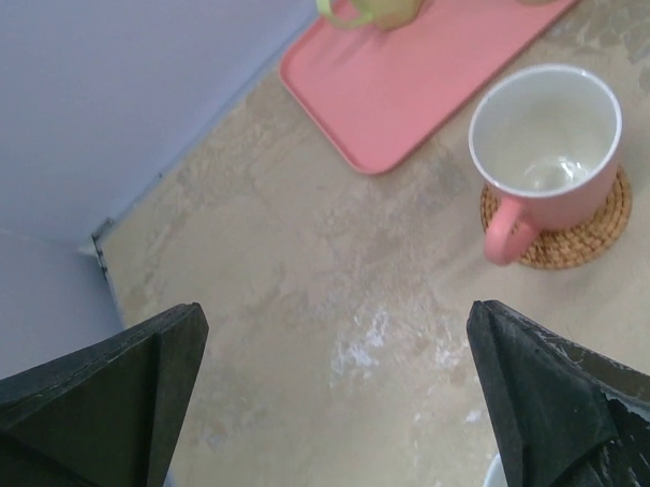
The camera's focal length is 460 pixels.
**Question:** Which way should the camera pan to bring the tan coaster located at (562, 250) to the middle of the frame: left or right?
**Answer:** right

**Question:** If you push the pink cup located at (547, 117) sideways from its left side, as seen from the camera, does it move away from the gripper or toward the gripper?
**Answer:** away from the gripper

